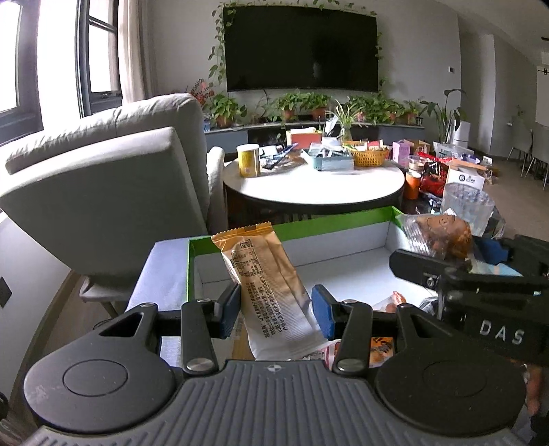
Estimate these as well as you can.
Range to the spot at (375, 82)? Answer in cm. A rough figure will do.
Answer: approx. 223 centimetres
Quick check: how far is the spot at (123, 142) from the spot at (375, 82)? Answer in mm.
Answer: approx. 2659 millimetres
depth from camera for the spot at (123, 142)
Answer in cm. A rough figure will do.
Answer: approx. 41 centimetres
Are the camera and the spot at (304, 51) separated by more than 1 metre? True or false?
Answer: true
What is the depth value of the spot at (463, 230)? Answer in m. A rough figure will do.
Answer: approx. 0.14 metres
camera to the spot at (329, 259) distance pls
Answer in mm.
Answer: approx. 340 millimetres
